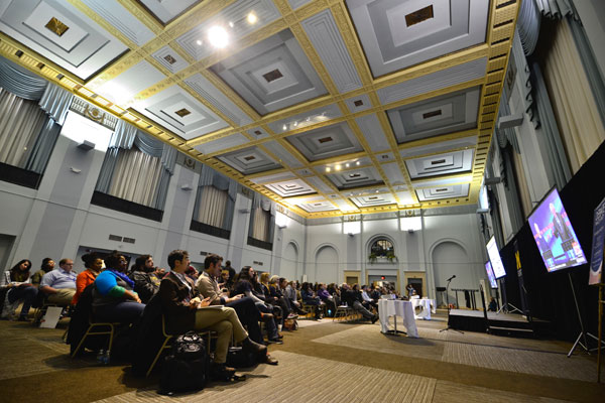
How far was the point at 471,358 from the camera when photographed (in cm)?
313

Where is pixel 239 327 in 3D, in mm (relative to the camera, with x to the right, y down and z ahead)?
(-565, 1134, 2393)

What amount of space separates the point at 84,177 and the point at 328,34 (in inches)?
276

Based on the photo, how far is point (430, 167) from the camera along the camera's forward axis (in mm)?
10281

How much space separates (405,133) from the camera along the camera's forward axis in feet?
27.4

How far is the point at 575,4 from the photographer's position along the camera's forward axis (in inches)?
107

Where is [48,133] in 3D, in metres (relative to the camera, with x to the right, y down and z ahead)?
(-6.19, -1.66, 6.52)

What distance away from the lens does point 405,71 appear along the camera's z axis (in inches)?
239

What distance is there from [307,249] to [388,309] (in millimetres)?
11805

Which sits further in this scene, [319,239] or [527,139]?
[319,239]

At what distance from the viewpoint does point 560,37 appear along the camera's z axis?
11.7 ft

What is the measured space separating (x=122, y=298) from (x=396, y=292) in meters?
12.8

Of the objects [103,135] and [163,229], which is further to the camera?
[163,229]

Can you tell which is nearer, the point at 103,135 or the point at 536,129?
the point at 536,129

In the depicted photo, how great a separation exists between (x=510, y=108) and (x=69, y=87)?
10602mm

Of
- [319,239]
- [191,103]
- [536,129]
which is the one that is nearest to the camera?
[536,129]

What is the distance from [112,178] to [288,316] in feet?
21.7

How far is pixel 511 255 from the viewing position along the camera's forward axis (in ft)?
22.0

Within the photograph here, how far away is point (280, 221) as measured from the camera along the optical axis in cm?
1462

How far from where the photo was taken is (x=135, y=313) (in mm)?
2428

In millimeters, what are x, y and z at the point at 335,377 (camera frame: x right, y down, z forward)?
(284, 1524, 2312)

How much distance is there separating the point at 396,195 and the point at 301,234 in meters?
6.31

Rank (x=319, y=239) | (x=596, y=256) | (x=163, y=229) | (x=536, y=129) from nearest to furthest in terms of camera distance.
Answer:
(x=596, y=256) < (x=536, y=129) < (x=163, y=229) < (x=319, y=239)
